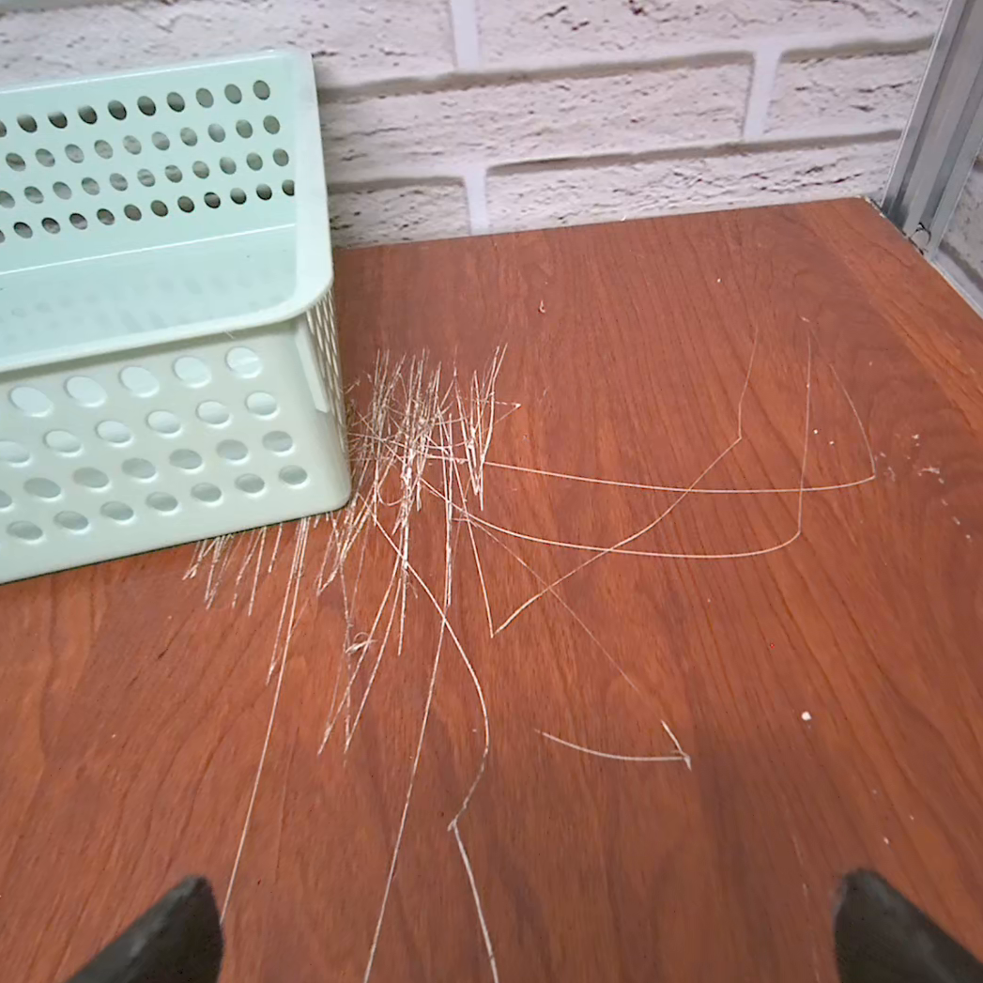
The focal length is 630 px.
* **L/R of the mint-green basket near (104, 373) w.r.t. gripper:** Left
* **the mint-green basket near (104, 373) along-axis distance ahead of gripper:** 12.2 centimetres
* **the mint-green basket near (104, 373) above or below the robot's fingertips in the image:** Above
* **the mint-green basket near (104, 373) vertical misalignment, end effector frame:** Up by 5.0 centimetres
